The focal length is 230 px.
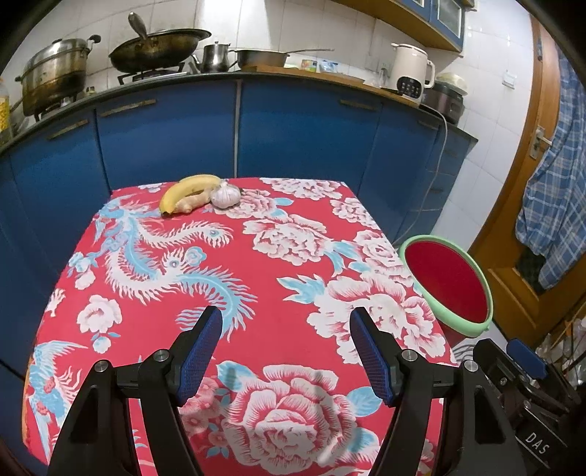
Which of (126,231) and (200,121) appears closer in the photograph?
(126,231)

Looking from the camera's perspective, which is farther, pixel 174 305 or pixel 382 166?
pixel 382 166

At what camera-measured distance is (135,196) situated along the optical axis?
40.3cm

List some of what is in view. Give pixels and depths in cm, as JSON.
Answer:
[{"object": "banana", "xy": [187, 190], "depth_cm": 38.7}]

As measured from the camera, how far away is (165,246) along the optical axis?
30.2cm

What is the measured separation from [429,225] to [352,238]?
1.16 m

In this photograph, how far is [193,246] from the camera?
0.31 m

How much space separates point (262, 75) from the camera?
0.42m

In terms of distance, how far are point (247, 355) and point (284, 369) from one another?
0.127ft

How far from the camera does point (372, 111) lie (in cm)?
60.6

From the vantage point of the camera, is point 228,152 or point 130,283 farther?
point 228,152

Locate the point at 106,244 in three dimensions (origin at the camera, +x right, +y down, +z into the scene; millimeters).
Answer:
(-303, -10, 286)

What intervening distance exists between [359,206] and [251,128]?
1.150 ft

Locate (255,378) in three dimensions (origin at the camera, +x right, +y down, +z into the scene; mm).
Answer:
(-31, 119, 187)

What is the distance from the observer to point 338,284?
287 mm

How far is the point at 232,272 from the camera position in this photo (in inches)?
11.08

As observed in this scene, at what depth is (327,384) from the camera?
0.617ft

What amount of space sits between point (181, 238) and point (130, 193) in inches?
9.48
